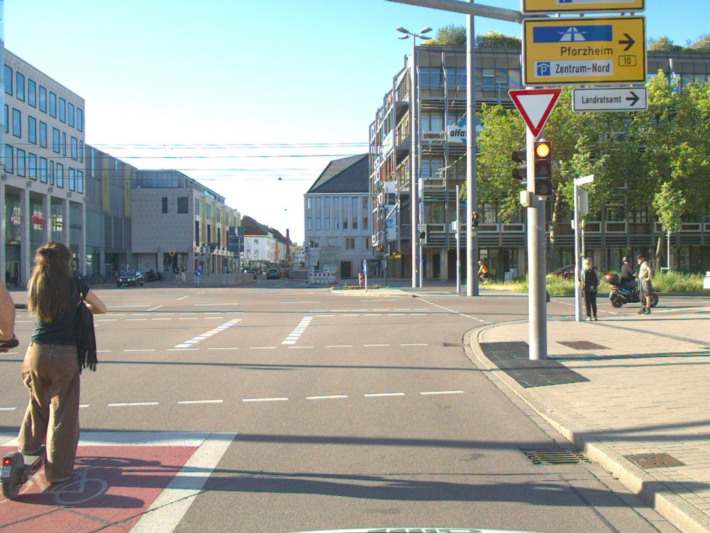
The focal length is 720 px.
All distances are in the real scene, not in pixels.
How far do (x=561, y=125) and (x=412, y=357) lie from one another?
4867cm

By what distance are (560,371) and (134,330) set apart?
1034 centimetres

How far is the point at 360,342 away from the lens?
537 inches

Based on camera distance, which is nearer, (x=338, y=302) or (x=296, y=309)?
(x=296, y=309)

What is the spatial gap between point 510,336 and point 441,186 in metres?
52.1

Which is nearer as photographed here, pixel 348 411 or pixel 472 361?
pixel 348 411

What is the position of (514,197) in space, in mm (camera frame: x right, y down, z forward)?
(14879, -6128, 66105)

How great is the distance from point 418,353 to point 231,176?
26399mm

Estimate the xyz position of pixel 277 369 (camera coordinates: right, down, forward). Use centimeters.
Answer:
(-110, 139, 1019)

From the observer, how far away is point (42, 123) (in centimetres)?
7549

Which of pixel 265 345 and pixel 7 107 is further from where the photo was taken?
pixel 7 107

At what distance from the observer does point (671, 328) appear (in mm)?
15289

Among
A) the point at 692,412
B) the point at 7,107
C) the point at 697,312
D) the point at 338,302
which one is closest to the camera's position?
the point at 692,412

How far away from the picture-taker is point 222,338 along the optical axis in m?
14.4

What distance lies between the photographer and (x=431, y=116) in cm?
6687

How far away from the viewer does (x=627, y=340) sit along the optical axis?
1320 cm

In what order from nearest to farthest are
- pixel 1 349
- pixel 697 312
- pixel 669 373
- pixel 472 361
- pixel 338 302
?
1. pixel 1 349
2. pixel 669 373
3. pixel 472 361
4. pixel 697 312
5. pixel 338 302

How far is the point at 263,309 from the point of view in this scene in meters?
23.2

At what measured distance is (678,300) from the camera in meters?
25.8

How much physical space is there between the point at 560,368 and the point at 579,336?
4.41m

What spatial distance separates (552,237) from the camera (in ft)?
204

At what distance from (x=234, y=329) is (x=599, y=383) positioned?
9773 mm

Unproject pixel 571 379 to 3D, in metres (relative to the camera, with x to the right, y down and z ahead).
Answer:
(2.77, 1.38, 9.06)
